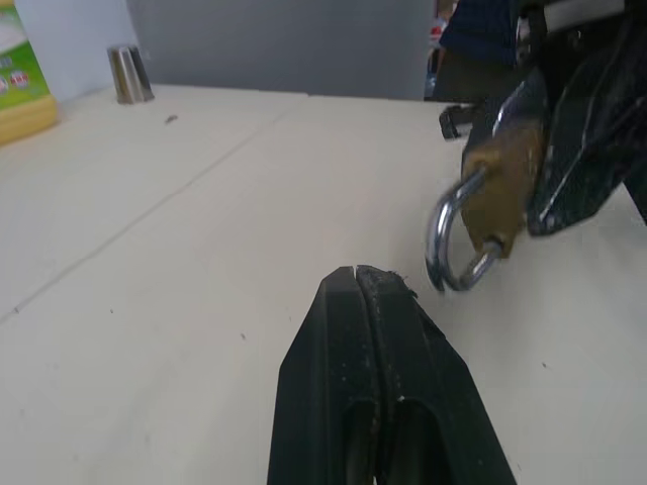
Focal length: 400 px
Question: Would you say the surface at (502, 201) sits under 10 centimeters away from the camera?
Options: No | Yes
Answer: Yes

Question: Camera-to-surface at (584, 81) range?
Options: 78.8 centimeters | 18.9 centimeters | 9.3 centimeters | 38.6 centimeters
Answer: 9.3 centimeters

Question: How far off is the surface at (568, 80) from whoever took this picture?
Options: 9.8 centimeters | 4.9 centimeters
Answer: 9.8 centimeters

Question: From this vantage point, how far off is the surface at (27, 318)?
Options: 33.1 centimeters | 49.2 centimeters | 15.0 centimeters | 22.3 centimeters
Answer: 22.3 centimeters

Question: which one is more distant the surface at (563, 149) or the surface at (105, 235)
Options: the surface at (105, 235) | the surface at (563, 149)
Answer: the surface at (105, 235)

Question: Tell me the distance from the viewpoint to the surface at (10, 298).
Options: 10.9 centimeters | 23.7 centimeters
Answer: 23.7 centimeters

